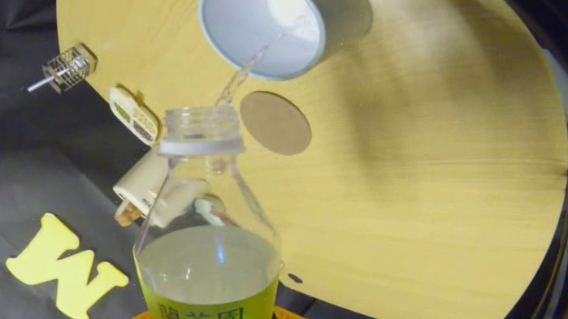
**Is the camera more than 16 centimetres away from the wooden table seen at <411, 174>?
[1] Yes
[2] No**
1

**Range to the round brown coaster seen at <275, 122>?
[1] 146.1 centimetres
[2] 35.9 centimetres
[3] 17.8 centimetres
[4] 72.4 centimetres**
2

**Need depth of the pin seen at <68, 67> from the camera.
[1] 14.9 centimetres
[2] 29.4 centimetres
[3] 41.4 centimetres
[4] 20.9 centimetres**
3

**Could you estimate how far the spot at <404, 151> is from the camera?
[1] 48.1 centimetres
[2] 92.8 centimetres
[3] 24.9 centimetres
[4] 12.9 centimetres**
3

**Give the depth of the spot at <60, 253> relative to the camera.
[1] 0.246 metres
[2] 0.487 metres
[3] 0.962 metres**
2

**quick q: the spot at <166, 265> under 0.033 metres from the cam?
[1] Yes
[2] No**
2

